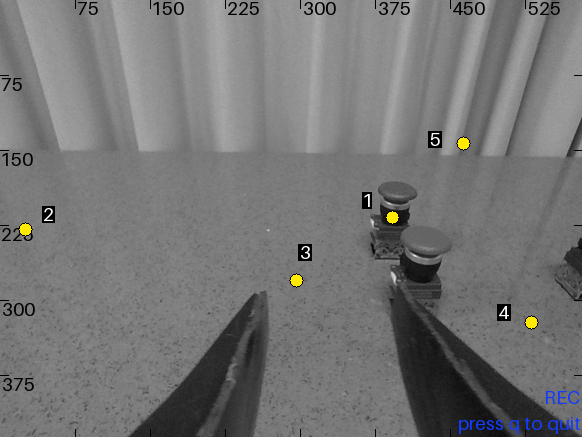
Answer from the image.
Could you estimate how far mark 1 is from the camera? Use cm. 35.8 cm
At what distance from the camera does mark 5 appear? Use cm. 68.8 cm
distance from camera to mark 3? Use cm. 34.9 cm
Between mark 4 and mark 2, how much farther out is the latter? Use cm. 12.5 cm
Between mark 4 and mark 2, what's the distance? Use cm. 54.0 cm
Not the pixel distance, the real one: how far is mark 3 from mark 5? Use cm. 51.3 cm
